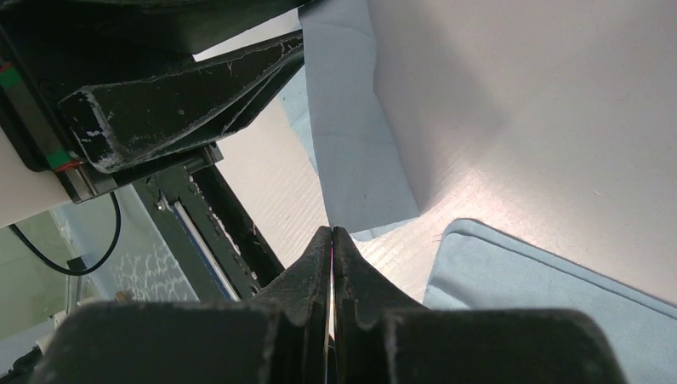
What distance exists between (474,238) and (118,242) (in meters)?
0.53

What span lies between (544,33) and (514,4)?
0.055ft

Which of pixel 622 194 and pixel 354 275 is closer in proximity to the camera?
pixel 354 275

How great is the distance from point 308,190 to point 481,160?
0.12 meters

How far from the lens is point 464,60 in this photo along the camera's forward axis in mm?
165

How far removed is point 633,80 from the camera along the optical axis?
0.13 metres

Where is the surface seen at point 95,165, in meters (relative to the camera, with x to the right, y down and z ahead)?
(-0.066, -0.007, 0.098)

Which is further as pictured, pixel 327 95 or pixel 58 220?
pixel 58 220

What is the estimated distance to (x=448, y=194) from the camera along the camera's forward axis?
18.7cm

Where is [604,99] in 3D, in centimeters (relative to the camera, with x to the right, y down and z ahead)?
(10.0, -3.5, 13.6)

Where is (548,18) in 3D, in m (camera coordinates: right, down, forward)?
(0.081, -0.067, 0.141)

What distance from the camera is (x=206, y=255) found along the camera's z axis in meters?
0.37

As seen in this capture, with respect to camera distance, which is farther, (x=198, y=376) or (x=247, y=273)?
(x=247, y=273)

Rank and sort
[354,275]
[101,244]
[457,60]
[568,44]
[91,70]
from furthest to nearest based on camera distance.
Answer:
[101,244], [457,60], [568,44], [91,70], [354,275]

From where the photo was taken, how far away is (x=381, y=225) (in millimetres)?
194

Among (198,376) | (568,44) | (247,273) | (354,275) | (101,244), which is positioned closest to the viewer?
(198,376)

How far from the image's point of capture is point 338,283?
0.09m

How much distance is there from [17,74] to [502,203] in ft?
0.59

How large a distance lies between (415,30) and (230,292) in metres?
0.29

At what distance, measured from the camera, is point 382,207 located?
7.50 inches

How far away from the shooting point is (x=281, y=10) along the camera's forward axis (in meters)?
0.17

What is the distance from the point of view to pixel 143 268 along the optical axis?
49.7 cm

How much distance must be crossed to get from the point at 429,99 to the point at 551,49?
55mm
